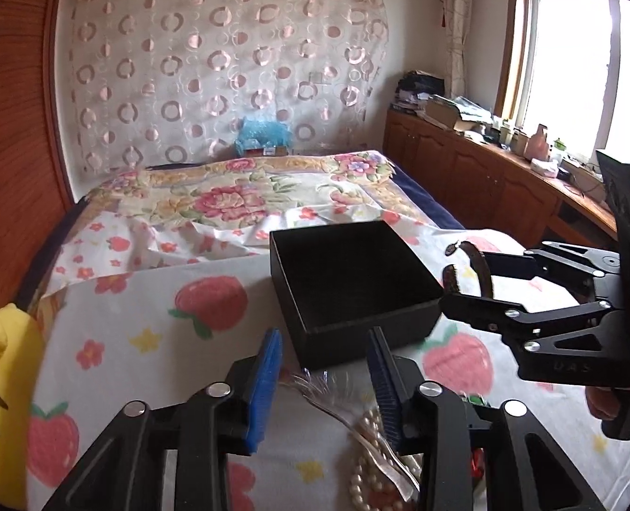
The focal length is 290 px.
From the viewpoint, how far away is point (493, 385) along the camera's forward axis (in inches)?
8.25

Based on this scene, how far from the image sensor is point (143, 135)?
5.281 feet

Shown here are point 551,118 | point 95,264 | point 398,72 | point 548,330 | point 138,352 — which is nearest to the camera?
point 548,330

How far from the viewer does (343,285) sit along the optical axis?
0.953ft

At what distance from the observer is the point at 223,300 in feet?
0.912

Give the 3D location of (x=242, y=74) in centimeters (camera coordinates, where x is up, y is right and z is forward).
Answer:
(121.7, -49.2, 162.1)

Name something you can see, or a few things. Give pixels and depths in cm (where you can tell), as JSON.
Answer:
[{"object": "open black box", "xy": [353, 282], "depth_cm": 29.5}, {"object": "pearl necklace", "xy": [371, 479]}, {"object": "bangle", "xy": [475, 263]}, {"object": "blurred hair comb", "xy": [348, 413], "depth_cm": 19.4}, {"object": "wooden cabinet", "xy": [489, 179], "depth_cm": 131.4}, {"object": "flowered bed", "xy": [249, 197], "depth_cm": 106.8}]

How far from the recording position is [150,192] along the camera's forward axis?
3.425 ft

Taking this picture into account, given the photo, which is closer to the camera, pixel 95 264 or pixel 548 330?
pixel 548 330

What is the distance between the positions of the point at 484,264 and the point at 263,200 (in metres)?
0.943

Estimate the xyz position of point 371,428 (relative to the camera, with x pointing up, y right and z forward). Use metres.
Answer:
(-0.120, 0.039, 0.173)

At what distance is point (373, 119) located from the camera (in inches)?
81.48

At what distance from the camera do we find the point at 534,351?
0.315 feet

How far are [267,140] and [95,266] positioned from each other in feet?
4.981

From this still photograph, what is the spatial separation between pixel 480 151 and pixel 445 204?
0.444 meters

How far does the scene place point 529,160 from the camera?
123.7 centimetres

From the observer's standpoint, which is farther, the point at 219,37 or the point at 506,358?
the point at 219,37

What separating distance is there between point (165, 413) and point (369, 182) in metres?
1.284
